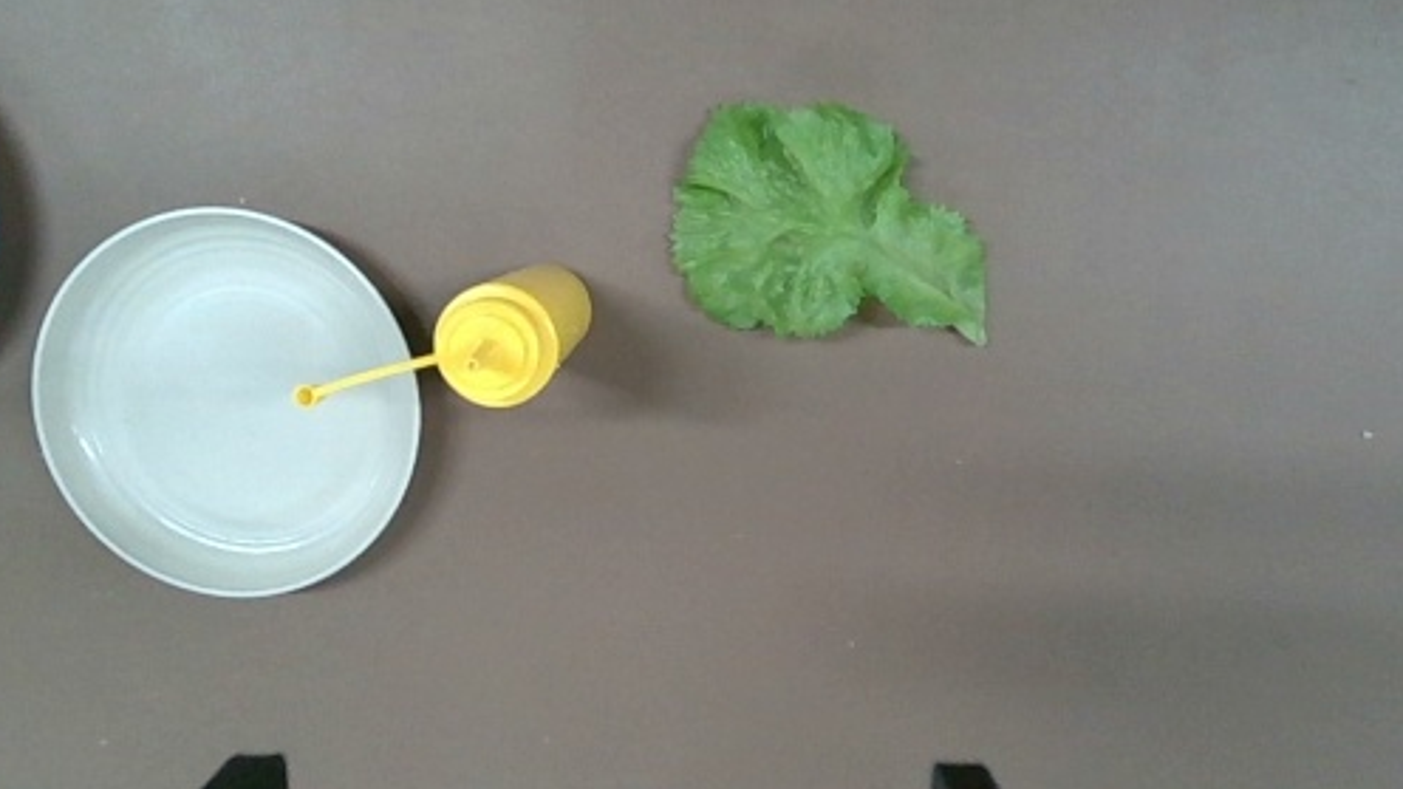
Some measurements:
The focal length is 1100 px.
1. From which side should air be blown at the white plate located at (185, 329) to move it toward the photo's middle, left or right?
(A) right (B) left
B
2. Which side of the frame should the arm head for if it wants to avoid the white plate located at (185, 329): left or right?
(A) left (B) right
B
